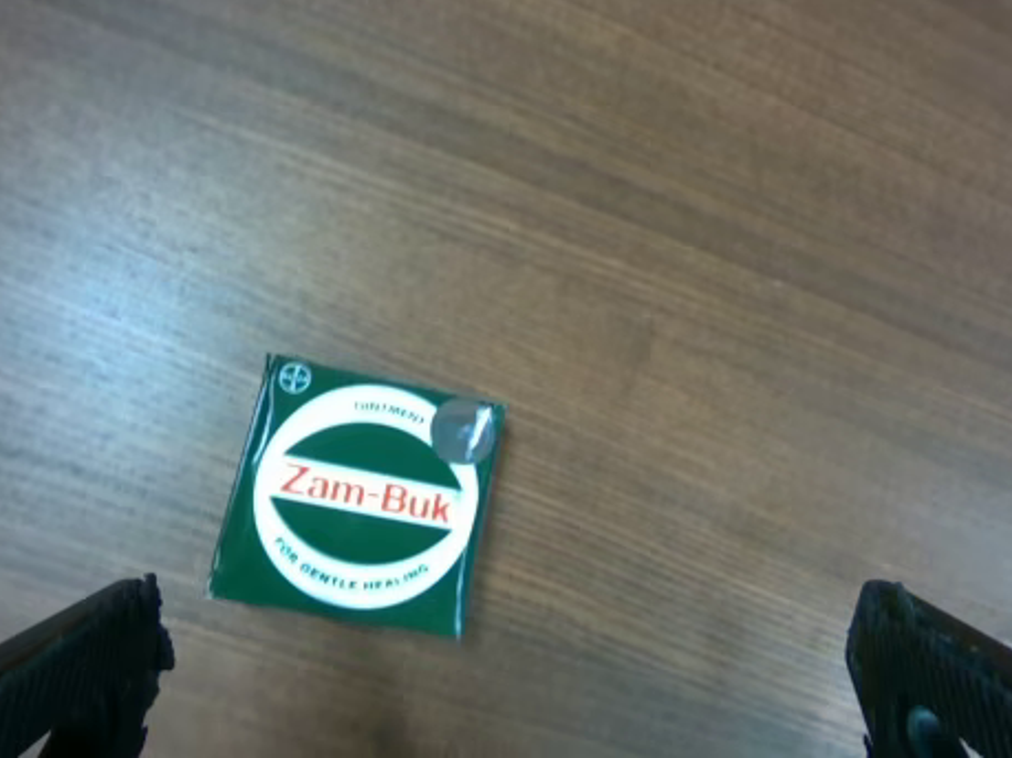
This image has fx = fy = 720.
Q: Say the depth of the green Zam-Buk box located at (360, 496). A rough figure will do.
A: 18 centimetres.
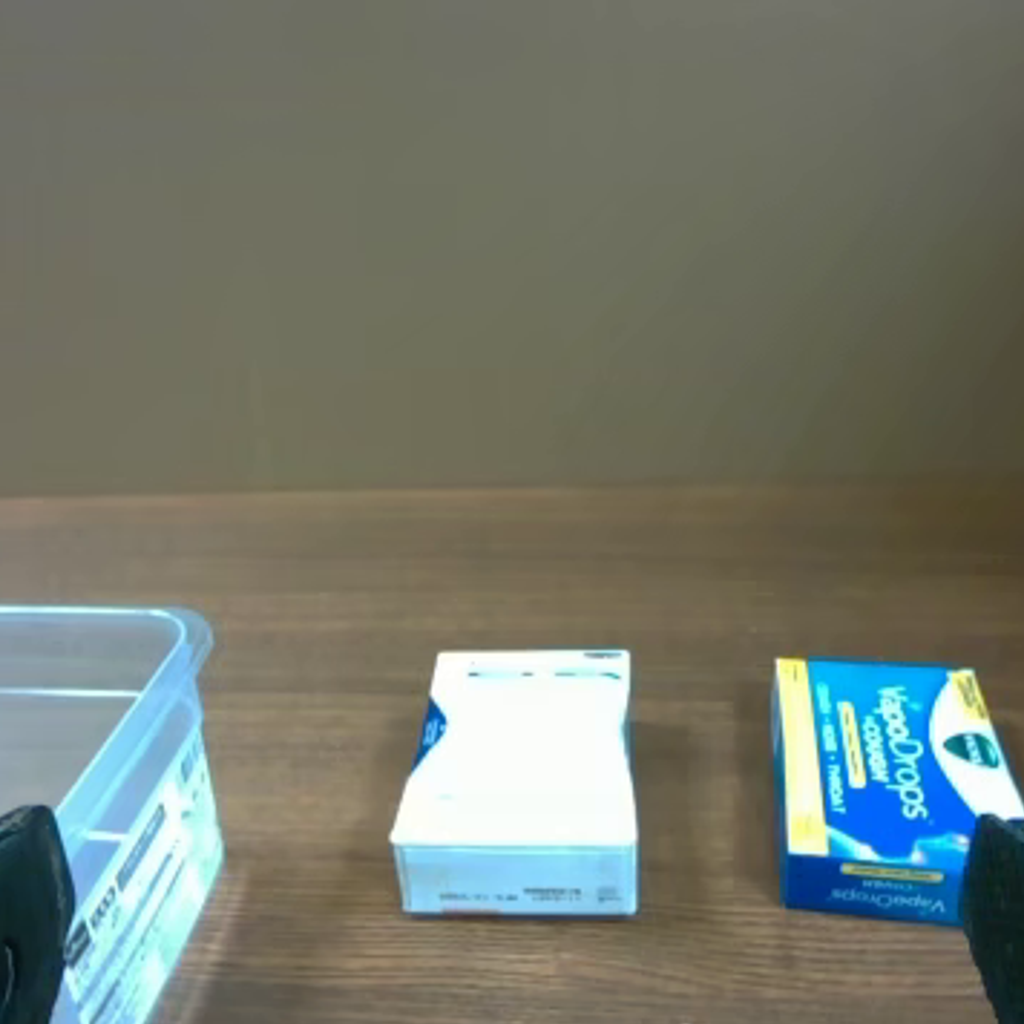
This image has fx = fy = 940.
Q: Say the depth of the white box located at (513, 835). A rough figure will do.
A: 30 centimetres.
